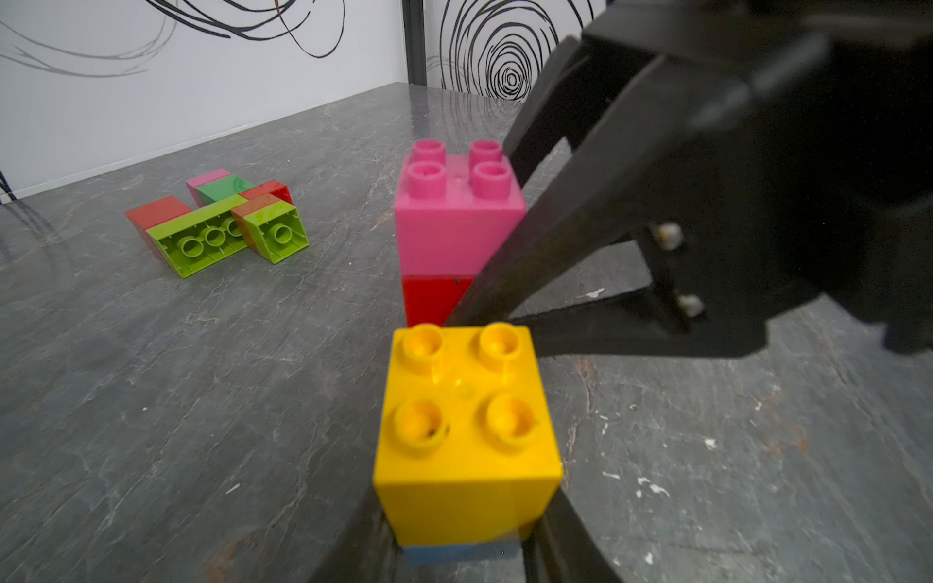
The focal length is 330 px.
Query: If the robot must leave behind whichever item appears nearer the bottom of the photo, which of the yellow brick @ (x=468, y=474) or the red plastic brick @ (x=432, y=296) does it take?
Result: The red plastic brick.
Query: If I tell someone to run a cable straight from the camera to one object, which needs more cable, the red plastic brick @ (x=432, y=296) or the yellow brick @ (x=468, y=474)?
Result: The red plastic brick.
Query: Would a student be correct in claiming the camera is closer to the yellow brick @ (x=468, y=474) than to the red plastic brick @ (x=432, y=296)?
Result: Yes.
